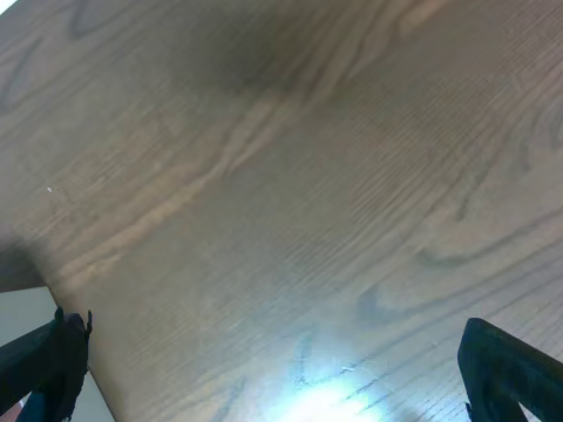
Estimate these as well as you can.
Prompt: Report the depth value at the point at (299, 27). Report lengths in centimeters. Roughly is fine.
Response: about 40 centimeters

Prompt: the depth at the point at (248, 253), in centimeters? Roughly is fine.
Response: about 39 centimeters

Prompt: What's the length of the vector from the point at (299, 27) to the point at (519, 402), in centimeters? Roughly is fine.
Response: about 40 centimeters

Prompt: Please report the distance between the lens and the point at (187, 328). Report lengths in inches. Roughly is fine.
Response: about 15 inches

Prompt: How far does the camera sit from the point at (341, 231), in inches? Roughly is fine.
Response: about 15 inches

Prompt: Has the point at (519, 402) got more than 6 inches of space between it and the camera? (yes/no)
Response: no

